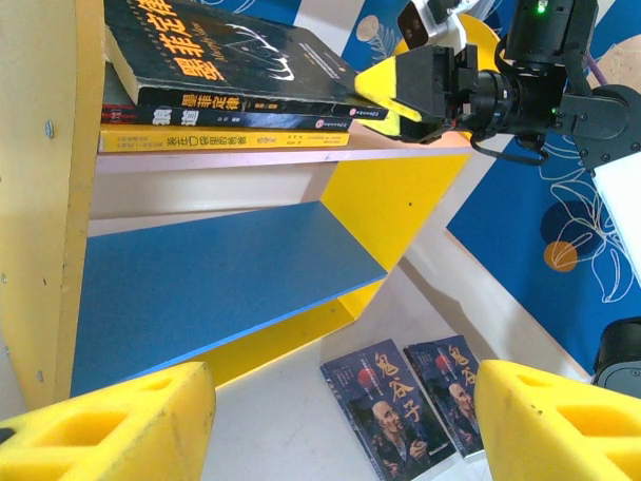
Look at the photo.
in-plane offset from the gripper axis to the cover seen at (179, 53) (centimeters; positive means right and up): [-10.8, 5.8]
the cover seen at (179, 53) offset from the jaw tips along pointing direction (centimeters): 22.6
